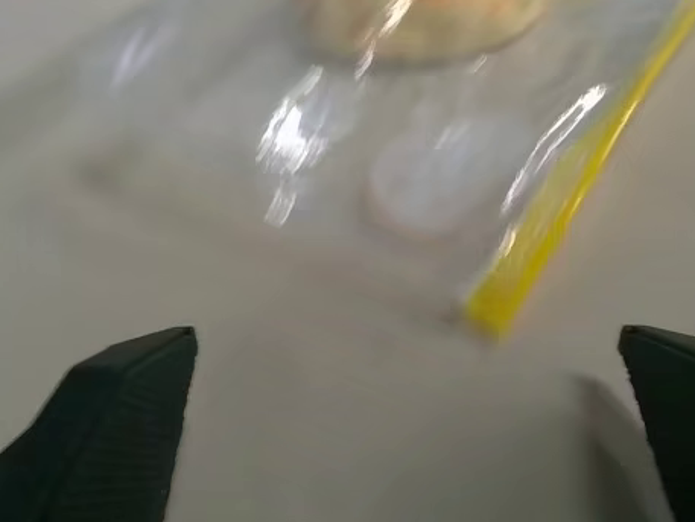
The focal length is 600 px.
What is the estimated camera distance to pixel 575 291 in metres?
0.122

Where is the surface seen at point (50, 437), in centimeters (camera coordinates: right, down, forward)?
(-3.2, 1.9, 6.2)

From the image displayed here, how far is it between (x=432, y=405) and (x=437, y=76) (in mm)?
115

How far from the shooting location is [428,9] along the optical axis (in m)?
0.197

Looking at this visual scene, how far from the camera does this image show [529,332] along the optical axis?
0.117 meters

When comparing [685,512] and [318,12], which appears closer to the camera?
[685,512]

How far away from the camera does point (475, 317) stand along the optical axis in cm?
12.2

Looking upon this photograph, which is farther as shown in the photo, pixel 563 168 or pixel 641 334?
pixel 563 168

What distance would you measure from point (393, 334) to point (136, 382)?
0.199 ft

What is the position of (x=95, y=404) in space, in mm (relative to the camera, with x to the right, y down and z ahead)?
(-28, 16, 66)

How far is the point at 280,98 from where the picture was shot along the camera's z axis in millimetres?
191

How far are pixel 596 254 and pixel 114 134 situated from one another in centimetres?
14.5

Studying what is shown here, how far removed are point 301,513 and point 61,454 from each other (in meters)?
0.047

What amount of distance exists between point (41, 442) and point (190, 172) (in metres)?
0.119

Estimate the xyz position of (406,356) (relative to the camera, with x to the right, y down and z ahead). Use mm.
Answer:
(12, 19, 118)

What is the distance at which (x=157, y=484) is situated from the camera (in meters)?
0.079

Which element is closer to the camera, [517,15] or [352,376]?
[352,376]

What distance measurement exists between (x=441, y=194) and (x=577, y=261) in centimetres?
3.8

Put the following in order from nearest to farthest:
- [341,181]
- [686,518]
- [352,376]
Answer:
[686,518]
[352,376]
[341,181]

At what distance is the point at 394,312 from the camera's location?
4.97 inches

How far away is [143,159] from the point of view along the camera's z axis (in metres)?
0.178

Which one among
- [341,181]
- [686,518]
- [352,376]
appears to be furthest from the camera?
[341,181]

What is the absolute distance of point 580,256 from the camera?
5.01 inches
